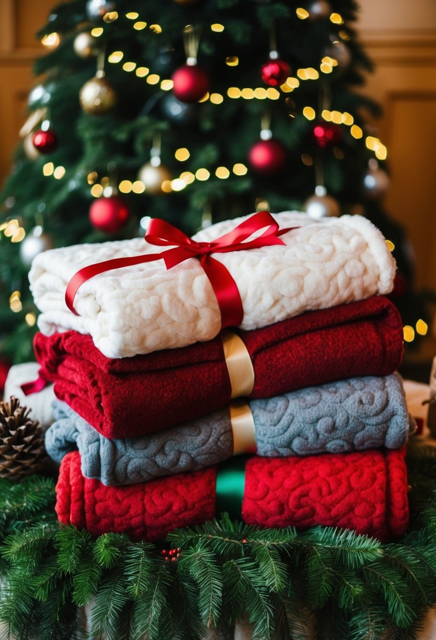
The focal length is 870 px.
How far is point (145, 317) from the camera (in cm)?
88.7
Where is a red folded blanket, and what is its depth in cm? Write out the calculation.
Pixel: (208, 373)
Opposite edges: (57, 393), (402, 337)
Size in the image = √((402 - 57)² + (393 - 337)²) = 350 px
True size ≈ 38.4 cm
Distance from the camera = focal length × true size / size in the image = 870 × 38.4 / 350 = 95.5 cm
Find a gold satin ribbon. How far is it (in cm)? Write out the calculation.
Pixel: (237, 364)
Opposite edges: (229, 331), (245, 395)
Size in the image = √((245 - 229)² + (395 - 331)²) = 66 px
True size ≈ 7.2 cm
Distance from the camera = focal length × true size / size in the image = 870 × 7.2 / 66 = 94.9 cm
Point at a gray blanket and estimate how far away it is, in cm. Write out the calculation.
Pixel: (273, 427)
Opposite edges: (53, 456), (406, 409)
Size in the image = √((406 - 53)² + (456 - 409)²) = 356 px
True size ≈ 39.3 cm
Distance from the camera = focal length × true size / size in the image = 870 × 39.3 / 356 = 96.0 cm
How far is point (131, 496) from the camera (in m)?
0.95
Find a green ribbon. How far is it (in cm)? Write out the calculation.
Pixel: (231, 486)
Opposite edges: (230, 516), (235, 456)
Size in the image = √((235 - 230)² + (516 - 456)²) = 60 px
True size ≈ 6.7 cm
Distance from the camera = focal length × true size / size in the image = 870 × 6.7 / 60 = 97.2 cm
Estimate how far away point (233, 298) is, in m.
0.94
